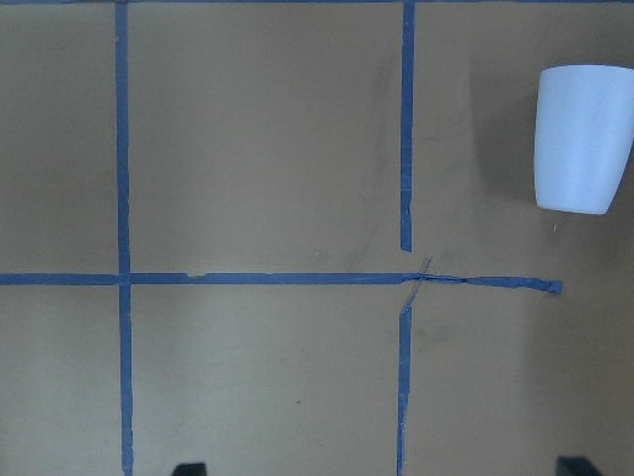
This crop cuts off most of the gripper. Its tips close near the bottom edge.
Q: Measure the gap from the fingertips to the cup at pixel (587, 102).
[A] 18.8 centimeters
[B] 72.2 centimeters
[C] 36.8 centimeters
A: C
